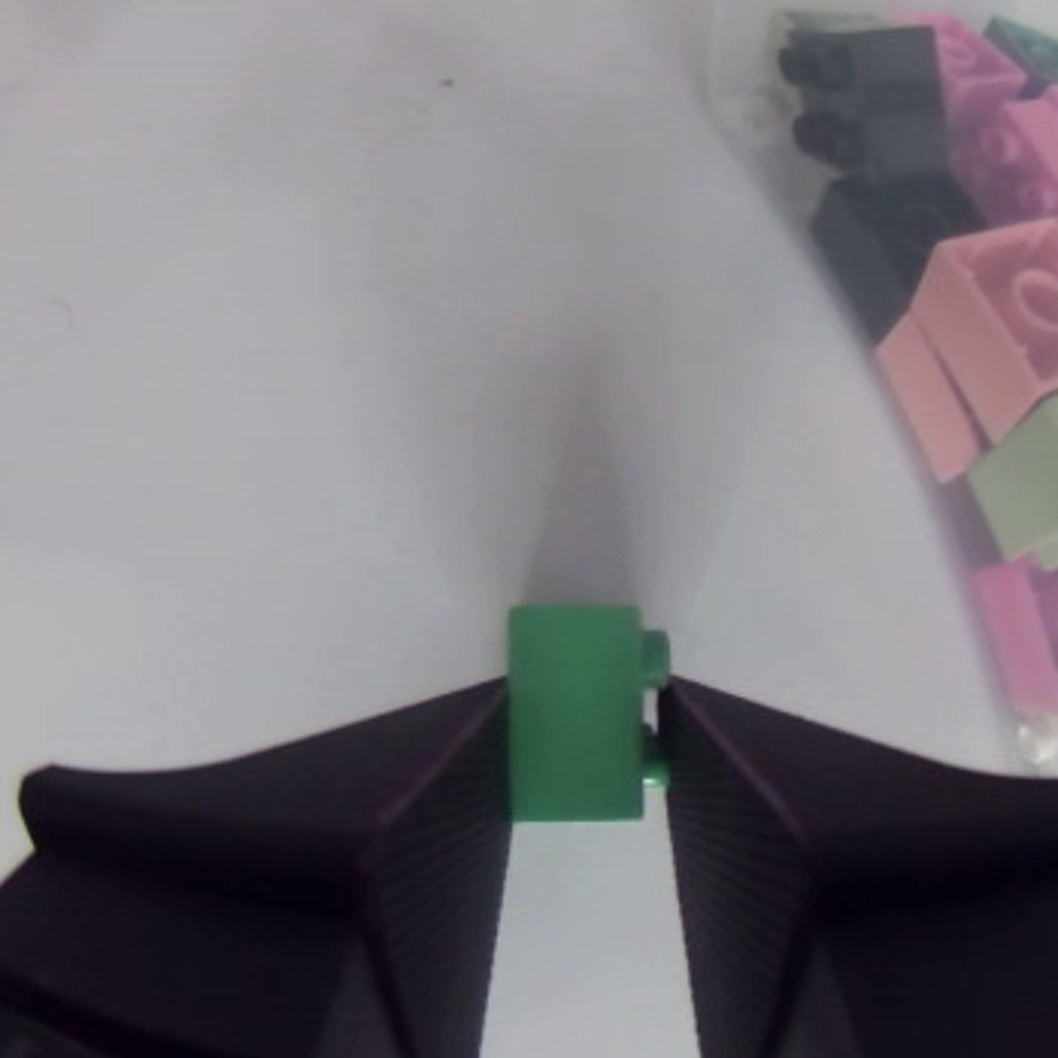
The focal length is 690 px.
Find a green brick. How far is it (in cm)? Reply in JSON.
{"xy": [574, 713], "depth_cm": 9.7}
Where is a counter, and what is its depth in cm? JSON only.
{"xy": [177, 398], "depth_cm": 13.3}
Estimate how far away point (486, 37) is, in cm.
15.8
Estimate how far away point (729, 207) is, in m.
0.149
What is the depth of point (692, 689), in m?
0.094
